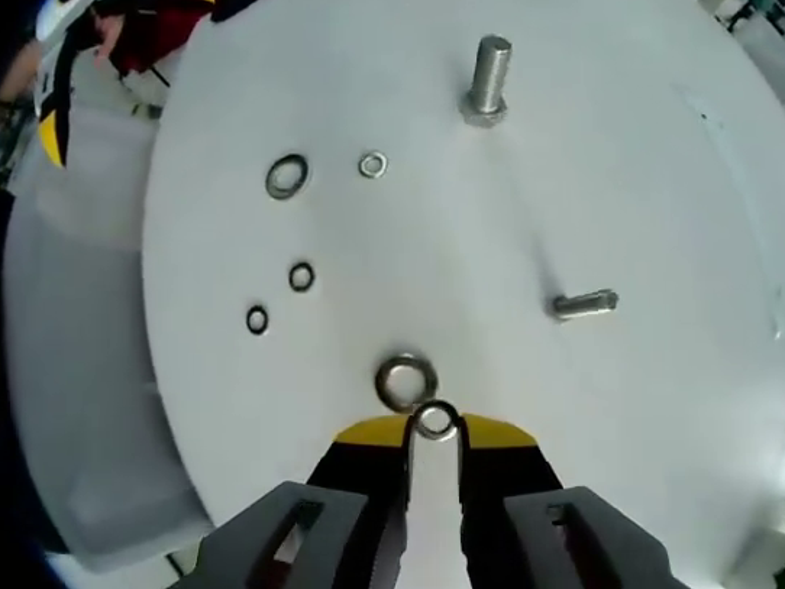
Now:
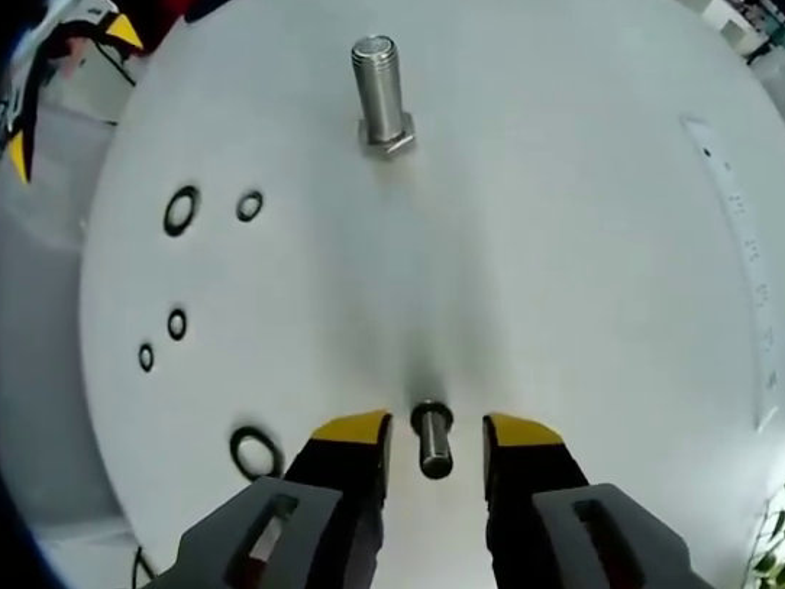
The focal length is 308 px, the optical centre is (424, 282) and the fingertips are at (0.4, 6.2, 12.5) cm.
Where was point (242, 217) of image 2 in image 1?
[364, 174]
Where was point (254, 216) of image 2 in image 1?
[376, 173]
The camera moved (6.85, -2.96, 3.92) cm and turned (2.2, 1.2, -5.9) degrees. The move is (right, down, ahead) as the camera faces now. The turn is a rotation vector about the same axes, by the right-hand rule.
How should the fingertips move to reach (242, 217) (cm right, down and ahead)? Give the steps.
In image 1: (364, 174)
Lens distortion: too large to triangulate
Estimated depth ≈ 15.1 cm
Right of the camera ≈ -10.4 cm
Down from the camera ≈ -3.8 cm
Offset = (right, down, depth) − fingertips = (-10.4, -3.8, 15.1) − (0.4, 6.2, 12.5) = (-10.8, -10.0, 2.6) cm
Would the fingertips close on that exact spot? no
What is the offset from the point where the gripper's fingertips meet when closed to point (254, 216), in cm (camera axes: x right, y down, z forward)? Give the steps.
In image 1: (376, 173)
Lens distortion: too large to triangulate
Estimated depth ≈ 15.1 cm
Right of the camera ≈ -9.5 cm
Down from the camera ≈ -3.7 cm
Offset = (right, down, depth) − fingertips = (-9.5, -3.7, 15.1) − (0.4, 6.2, 12.5) = (-9.9, -9.9, 2.6) cm
Would the fingertips close on that exact spot? no
